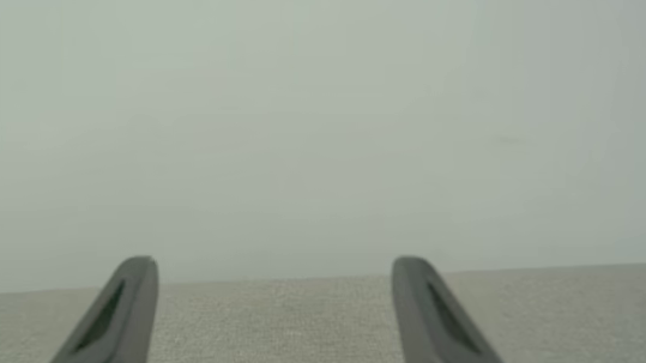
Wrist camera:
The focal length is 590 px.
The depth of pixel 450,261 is 693 mm.
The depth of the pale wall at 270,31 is 627 mm.
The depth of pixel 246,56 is 634 mm.
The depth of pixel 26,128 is 662 mm.
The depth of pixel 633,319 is 415 mm.
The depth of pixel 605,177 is 662 mm.
